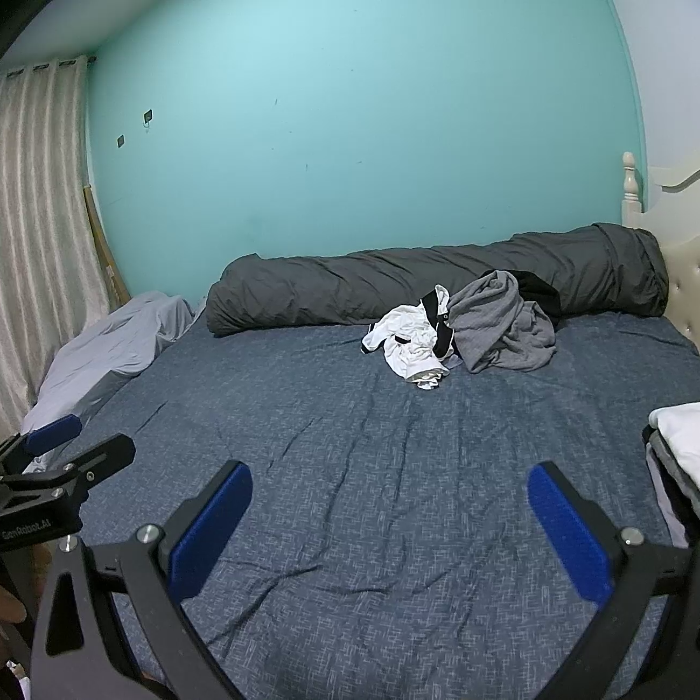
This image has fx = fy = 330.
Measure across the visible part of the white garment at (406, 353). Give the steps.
Physical size ≈ 17.1 cm
Edge pixels: (393, 370), (430, 324)
Size in the image = √((430 − 393)² + (370 − 324)²) = 59 px
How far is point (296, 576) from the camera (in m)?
0.45
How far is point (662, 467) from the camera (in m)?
0.42
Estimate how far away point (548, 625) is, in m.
0.31
